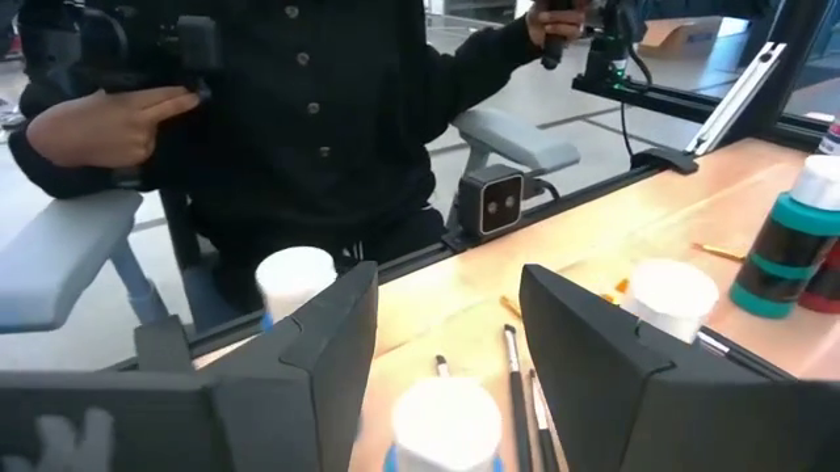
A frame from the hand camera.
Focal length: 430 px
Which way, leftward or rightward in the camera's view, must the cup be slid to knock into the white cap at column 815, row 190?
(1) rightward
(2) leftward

1

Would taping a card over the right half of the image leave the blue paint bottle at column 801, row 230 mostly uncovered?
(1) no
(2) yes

1

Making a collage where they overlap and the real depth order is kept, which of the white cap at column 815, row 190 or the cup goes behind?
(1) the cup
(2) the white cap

2

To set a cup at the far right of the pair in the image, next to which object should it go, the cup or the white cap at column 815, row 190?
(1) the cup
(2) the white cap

2

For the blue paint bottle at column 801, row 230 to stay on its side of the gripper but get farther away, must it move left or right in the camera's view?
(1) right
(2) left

1

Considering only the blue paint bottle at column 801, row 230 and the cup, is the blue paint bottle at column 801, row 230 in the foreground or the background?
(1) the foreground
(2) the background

2

